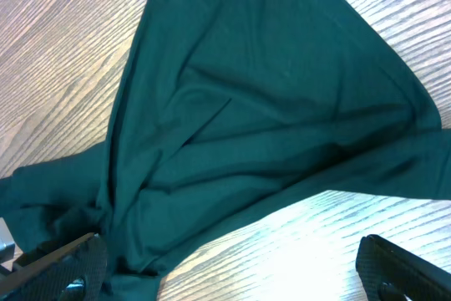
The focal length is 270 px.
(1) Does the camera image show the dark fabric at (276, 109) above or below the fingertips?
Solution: Above.
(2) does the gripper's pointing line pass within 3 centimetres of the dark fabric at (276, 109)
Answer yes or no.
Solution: No.
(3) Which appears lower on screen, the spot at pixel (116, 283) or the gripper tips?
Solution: The spot at pixel (116, 283).
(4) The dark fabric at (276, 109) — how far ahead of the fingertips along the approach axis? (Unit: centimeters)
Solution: 21.5 centimetres.
